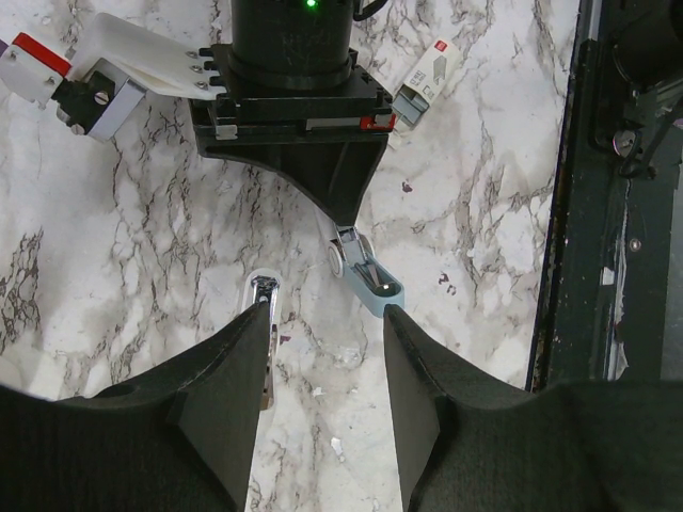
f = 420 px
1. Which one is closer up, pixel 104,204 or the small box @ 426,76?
That would be pixel 104,204.
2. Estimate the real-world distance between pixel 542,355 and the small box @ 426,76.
It comes to 0.254 m.
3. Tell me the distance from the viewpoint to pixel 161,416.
Its depth is about 0.061 m.
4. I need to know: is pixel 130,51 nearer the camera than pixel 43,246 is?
Yes.
